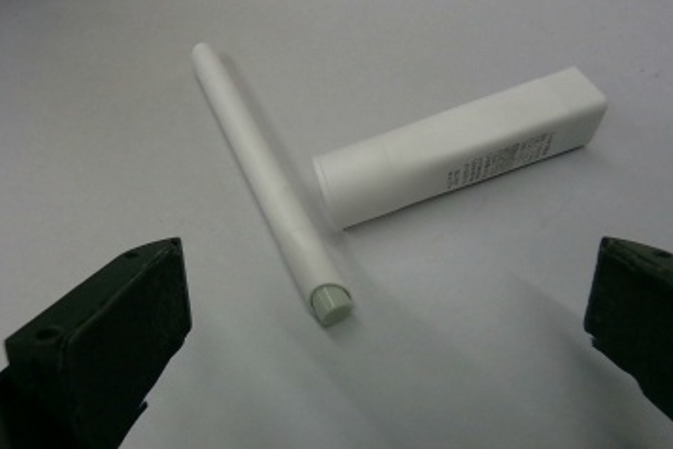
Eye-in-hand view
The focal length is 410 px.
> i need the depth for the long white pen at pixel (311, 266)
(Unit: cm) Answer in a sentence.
The image puts the long white pen at pixel (311, 266) at a depth of 11.9 cm.
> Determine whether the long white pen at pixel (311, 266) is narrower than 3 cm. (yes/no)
Yes.
